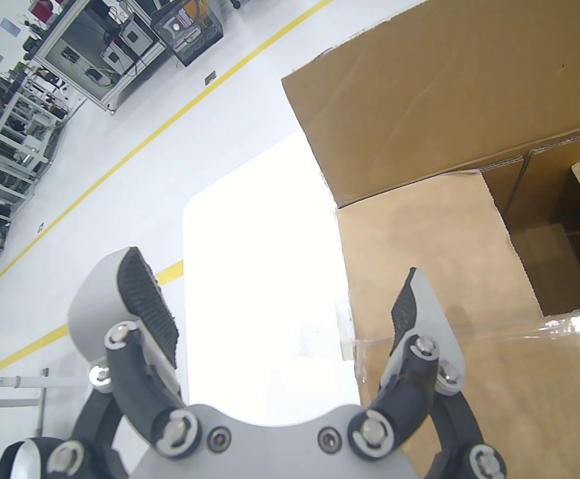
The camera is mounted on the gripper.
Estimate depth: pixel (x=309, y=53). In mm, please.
1628 millimeters
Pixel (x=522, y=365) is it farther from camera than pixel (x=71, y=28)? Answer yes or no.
no
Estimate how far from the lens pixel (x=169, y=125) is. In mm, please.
2158 millimeters
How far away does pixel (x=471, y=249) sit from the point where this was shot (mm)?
193 millimeters
